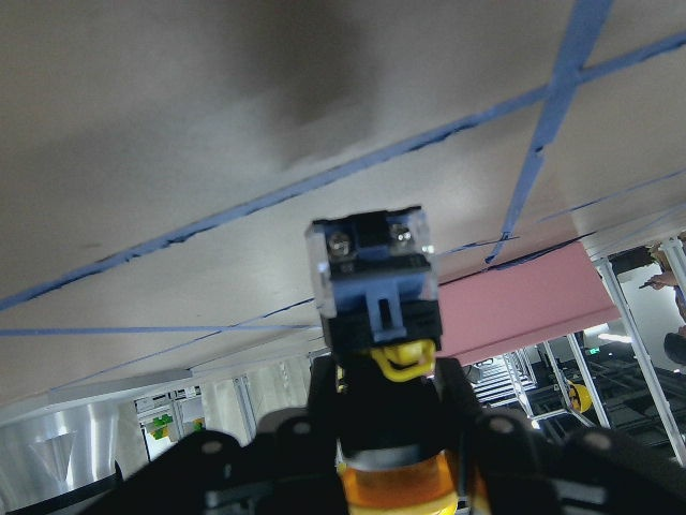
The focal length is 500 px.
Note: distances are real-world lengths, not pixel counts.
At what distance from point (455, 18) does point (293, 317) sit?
1.312ft

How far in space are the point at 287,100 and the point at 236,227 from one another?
3.10 inches

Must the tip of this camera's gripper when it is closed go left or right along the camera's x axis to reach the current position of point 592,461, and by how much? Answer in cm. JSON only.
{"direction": "right", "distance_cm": 3.5}

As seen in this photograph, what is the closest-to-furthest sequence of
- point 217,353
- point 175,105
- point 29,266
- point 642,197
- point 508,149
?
point 175,105, point 29,266, point 508,149, point 642,197, point 217,353

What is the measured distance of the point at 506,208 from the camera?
0.955ft

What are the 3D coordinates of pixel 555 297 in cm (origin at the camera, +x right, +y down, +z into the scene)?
(23.9, 4.9, 58.8)

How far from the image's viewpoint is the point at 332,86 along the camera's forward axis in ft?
0.356

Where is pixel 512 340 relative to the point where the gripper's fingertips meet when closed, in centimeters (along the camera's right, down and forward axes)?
(17.7, 6.1, 42.8)

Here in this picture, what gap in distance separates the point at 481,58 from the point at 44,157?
97 millimetres

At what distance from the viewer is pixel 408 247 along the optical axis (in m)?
0.131

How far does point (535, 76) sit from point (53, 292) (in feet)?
0.591

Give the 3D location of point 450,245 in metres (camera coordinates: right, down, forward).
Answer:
(0.070, -0.008, 0.355)

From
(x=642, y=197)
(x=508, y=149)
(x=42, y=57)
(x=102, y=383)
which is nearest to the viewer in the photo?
(x=42, y=57)

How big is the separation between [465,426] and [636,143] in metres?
0.186

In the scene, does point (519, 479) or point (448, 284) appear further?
point (448, 284)

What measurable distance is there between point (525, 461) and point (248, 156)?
0.307 feet

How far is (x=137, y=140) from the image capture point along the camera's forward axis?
106 mm

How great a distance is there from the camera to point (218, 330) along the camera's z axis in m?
0.415

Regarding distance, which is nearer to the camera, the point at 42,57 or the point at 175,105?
the point at 42,57

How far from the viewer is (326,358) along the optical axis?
0.147m

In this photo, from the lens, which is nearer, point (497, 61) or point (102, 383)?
point (497, 61)

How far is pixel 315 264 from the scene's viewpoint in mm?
126

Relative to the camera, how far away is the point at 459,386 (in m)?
0.130

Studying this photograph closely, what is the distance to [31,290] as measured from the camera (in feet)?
0.582

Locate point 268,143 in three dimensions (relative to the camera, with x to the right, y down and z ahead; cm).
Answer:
(-2.1, -2.8, 12.5)

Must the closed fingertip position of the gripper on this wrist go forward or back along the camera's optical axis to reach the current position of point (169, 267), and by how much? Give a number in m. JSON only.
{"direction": "forward", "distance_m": 0.043}

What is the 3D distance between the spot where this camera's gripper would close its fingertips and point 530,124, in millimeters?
97
